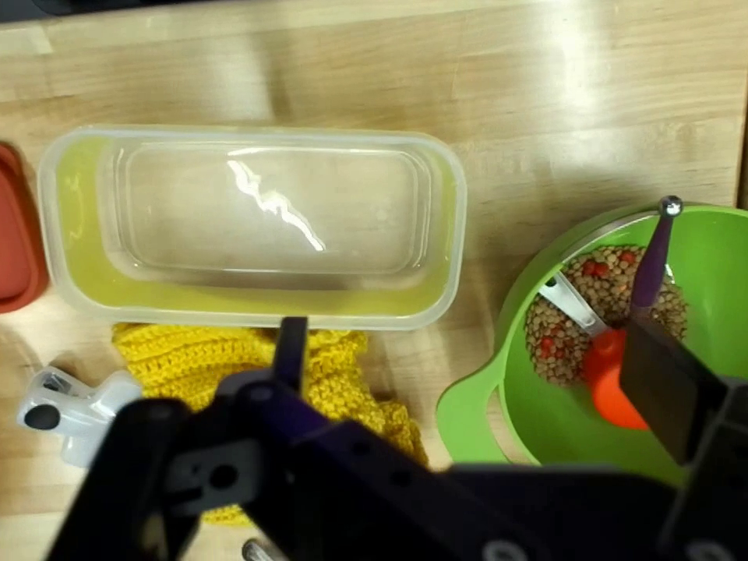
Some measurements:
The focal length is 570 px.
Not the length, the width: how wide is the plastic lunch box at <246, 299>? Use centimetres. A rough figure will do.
13

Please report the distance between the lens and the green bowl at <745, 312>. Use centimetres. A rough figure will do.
37

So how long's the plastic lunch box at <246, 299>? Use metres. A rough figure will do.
0.24

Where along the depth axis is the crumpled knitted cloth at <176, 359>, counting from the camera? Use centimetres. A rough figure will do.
40

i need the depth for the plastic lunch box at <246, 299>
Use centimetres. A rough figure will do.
38

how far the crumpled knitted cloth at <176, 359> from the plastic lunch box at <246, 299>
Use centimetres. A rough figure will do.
7

